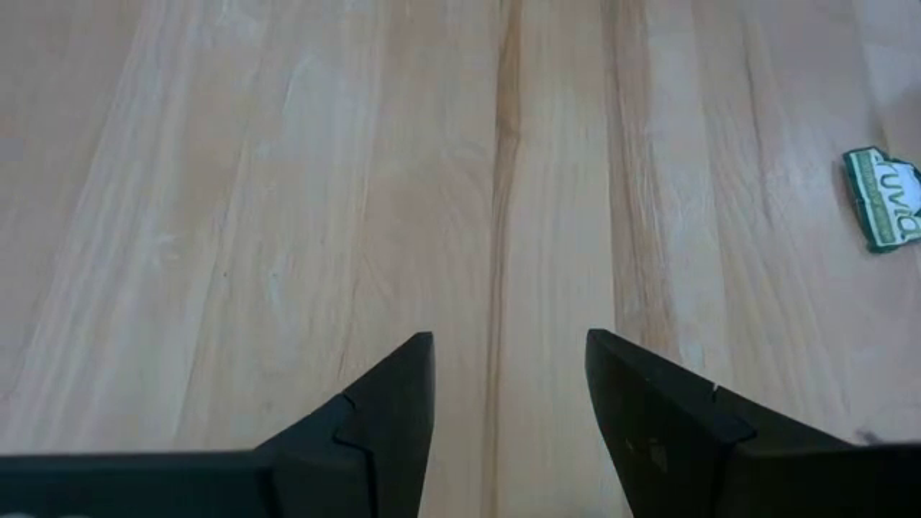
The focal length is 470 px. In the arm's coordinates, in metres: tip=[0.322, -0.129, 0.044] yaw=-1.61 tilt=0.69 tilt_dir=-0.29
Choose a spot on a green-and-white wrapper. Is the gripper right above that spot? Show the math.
Green-and-white wrapper: pixel (884, 179)
Spot straight below the gripper: (462, 368)
Offset right in the image ~ 0.188 m
Offset up in the image ~ 0.084 m
Image right, in the arm's axes = (cos(yaw), sin(yaw)) = (cos(-1.61), sin(-1.61)) = (-0.039, -0.999)
Image up, in the arm's axes = (-sin(yaw), cos(yaw)) = (0.999, -0.039)
Move = offset right * image right + offset up * image up = 0.188 * (-0.039, -0.999) + 0.084 * (0.999, -0.039) = (0.077, -0.191) m
Target = tip + move = (0.322, -0.129) + (0.077, -0.191) = (0.399, -0.320) m
Length of the move = sqrt(0.077**2 + (-0.191)**2) = 0.206 m
Lined up (within 0.02 m)? 0.206 >= 0.02, so no
